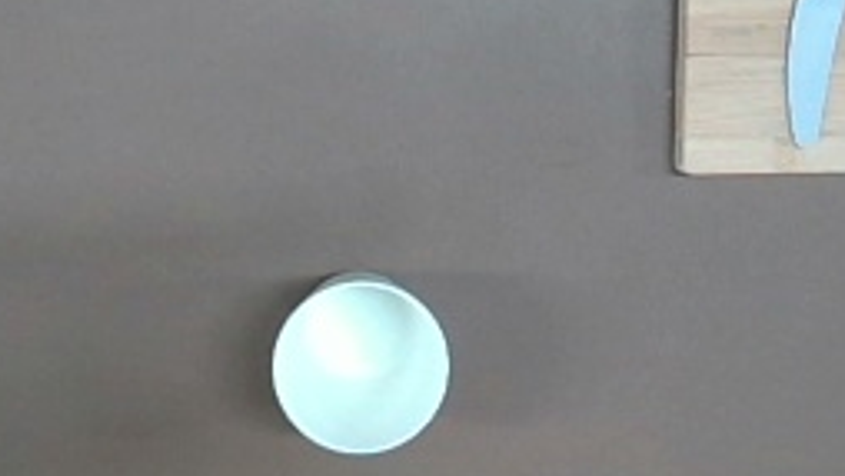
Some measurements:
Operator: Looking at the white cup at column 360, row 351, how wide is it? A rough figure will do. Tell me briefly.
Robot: Just about 77 mm.
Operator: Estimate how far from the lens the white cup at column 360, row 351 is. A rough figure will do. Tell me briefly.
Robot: The camera is 595 mm from the white cup at column 360, row 351.
